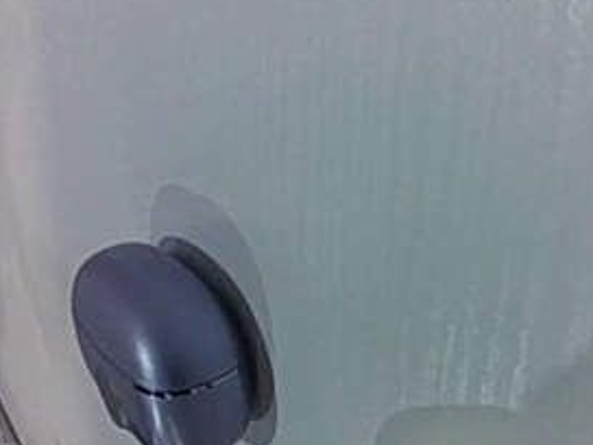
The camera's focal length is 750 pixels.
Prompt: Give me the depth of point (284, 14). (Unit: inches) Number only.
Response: 4.8

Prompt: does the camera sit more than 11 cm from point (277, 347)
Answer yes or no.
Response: Yes.

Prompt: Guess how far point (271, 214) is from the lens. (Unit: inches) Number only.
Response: 5.5

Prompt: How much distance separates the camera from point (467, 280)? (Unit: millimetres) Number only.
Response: 99

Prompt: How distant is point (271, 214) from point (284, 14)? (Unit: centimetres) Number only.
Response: 3.8

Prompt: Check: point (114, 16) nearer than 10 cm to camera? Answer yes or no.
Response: No.

